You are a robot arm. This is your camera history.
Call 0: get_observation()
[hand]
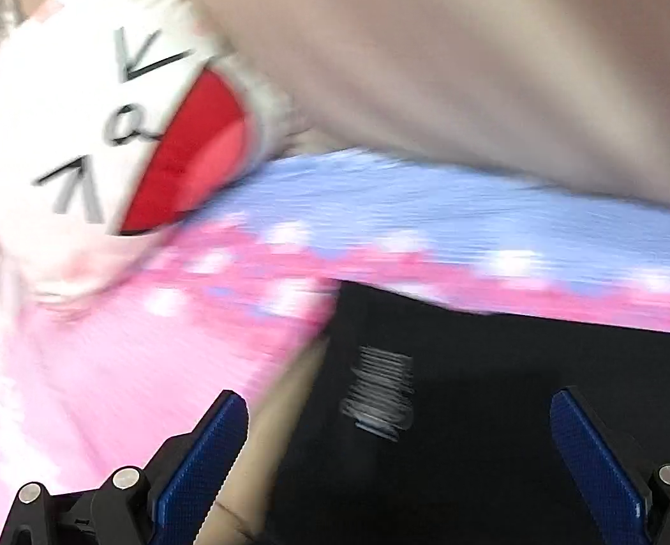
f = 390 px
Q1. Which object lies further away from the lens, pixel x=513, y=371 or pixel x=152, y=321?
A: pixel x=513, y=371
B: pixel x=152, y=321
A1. B

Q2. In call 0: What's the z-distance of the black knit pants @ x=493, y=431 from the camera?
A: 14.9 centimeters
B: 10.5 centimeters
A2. A

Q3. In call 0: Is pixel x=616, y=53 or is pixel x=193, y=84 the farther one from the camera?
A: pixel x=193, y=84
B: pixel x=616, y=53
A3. A

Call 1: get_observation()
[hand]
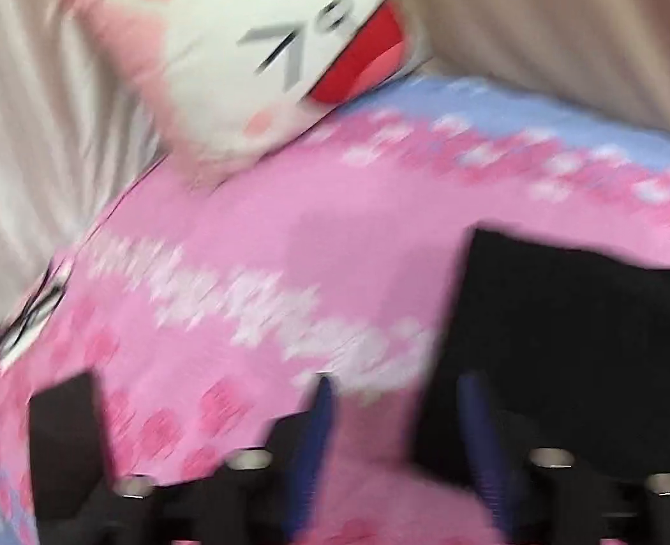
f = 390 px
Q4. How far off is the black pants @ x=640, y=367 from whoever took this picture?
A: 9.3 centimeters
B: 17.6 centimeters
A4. B

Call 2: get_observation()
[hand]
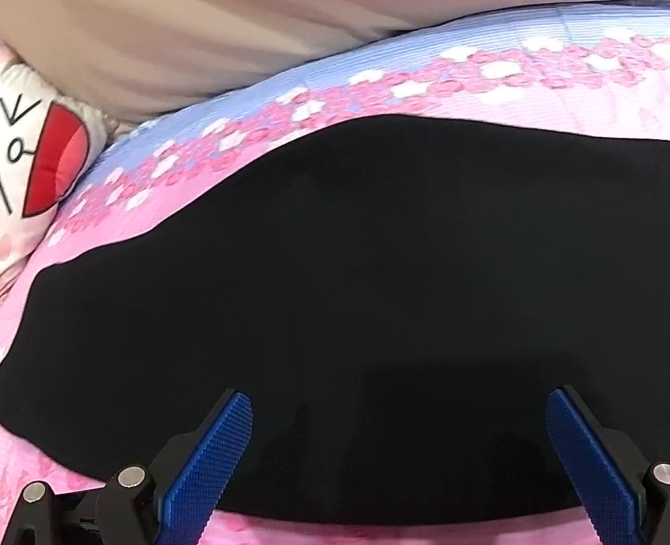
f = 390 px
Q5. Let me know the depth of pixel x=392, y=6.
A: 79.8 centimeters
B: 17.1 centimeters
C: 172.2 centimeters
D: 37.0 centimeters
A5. D

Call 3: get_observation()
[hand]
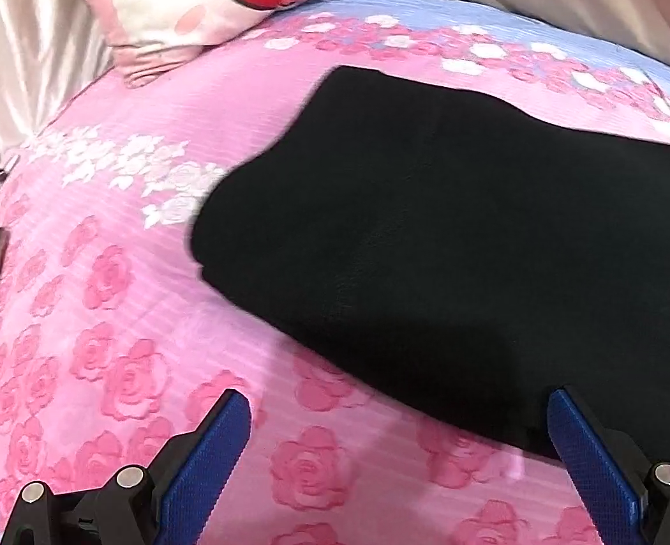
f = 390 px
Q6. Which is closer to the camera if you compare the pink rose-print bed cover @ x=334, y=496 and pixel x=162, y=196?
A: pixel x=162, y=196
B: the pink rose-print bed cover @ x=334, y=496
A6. B

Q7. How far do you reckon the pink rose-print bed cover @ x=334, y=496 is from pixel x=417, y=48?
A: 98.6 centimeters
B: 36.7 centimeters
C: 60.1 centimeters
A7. B

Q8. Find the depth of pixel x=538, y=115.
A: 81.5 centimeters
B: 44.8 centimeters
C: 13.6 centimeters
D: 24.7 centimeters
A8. D

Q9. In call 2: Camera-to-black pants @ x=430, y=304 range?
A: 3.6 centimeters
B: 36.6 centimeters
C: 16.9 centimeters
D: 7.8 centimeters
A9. C

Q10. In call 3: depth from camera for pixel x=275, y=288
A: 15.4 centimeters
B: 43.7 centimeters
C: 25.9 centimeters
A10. A

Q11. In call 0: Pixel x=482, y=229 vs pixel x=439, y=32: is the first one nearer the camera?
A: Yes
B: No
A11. B

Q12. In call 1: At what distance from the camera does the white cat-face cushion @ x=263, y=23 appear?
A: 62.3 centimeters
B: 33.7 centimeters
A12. B

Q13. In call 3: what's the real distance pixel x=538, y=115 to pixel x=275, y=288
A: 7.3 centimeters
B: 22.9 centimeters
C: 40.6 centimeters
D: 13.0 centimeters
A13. B

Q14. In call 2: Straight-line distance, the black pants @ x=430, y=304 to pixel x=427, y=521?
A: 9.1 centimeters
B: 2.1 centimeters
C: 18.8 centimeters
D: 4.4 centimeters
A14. A

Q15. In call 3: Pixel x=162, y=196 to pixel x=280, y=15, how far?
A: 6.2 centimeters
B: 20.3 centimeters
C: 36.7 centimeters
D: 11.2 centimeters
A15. C

